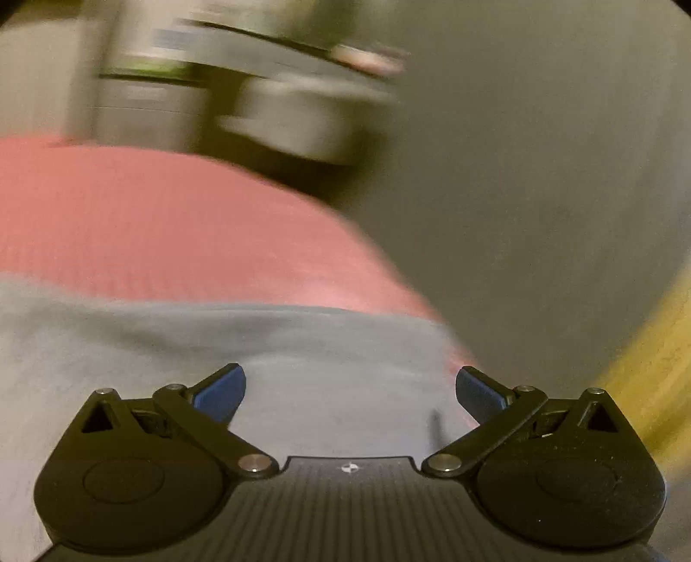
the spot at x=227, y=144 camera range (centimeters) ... 115
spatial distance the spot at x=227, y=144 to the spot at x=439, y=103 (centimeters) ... 85
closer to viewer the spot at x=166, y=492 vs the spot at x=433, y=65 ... spot at x=166, y=492
